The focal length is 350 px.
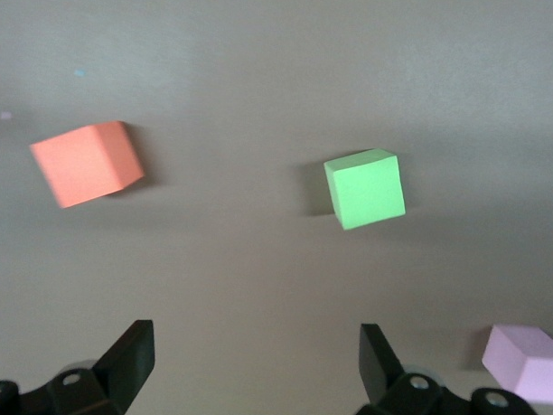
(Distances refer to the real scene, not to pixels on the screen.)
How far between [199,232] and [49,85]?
0.698ft

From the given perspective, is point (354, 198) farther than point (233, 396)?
No

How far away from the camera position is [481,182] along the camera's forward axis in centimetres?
38.7

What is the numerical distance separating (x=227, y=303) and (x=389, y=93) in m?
0.302

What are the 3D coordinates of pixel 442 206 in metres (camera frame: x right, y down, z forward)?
(0.189, -0.001, 0.395)

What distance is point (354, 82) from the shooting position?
355 mm

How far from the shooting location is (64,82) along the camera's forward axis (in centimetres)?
35.1

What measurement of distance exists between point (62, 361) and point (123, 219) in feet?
0.715

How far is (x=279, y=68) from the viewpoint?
35.0cm

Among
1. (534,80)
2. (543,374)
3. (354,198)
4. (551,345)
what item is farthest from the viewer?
(551,345)

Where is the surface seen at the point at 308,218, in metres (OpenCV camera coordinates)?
(0.036, 0.012, 0.397)

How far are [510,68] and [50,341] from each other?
616mm

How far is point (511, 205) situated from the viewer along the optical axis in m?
0.395

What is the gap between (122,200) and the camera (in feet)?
1.274

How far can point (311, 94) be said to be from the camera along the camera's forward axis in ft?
1.174

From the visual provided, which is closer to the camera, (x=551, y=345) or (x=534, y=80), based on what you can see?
(x=534, y=80)

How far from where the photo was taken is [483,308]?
435 millimetres

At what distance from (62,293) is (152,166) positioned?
197 millimetres

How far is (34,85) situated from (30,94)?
11mm

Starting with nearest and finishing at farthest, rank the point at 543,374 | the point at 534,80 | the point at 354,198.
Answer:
the point at 354,198
the point at 534,80
the point at 543,374

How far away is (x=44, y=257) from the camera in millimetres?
407

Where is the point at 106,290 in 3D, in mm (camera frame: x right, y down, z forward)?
(-205, 100, 420)

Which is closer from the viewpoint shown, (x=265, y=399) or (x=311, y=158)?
(x=311, y=158)
